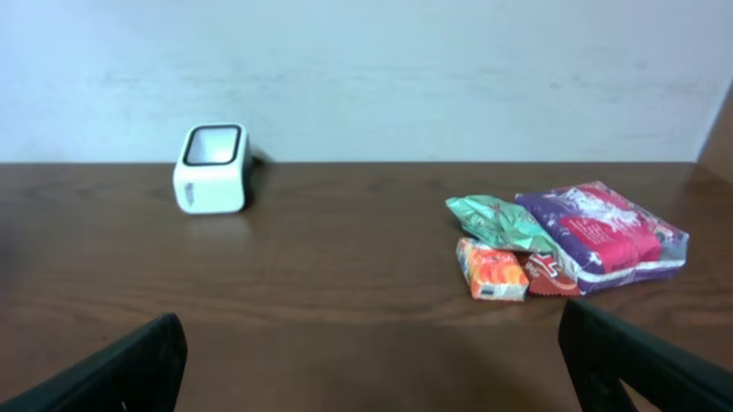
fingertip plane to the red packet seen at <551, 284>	22 centimetres
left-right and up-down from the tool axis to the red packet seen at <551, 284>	right 18 centimetres, down 15 centimetres
